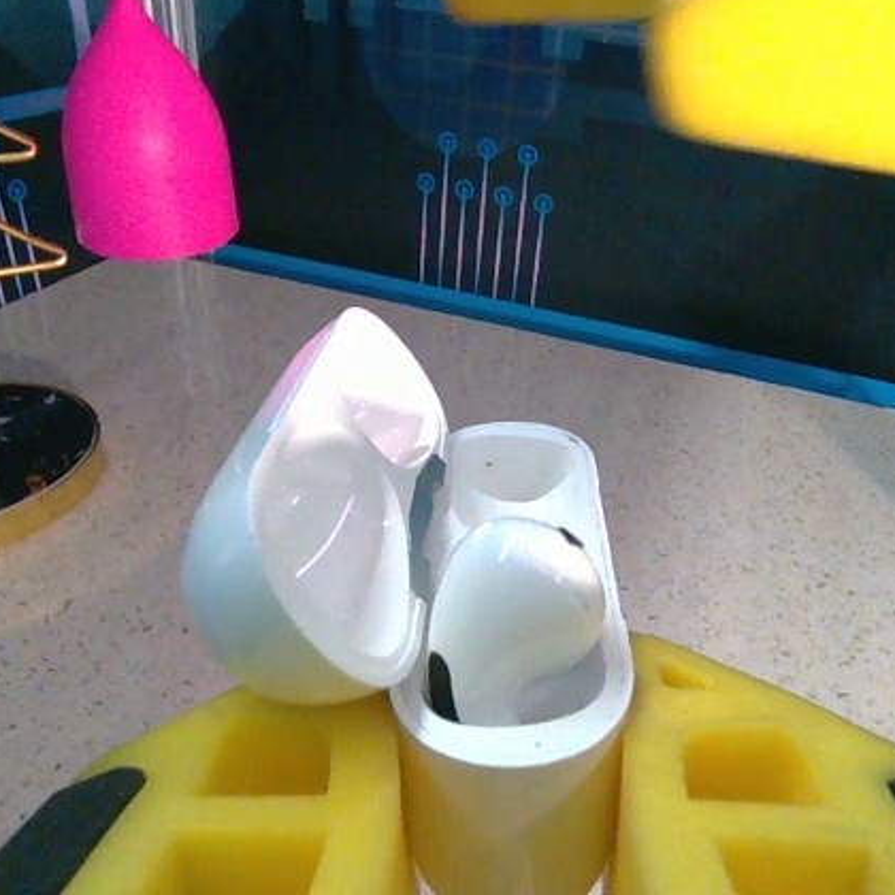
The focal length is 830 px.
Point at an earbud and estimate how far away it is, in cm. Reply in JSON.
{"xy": [516, 616], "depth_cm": 6.9}
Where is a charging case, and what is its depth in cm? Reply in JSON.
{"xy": [346, 491], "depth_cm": 7.6}
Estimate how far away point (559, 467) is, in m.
0.100
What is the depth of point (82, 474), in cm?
46.0
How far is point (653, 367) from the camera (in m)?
0.660
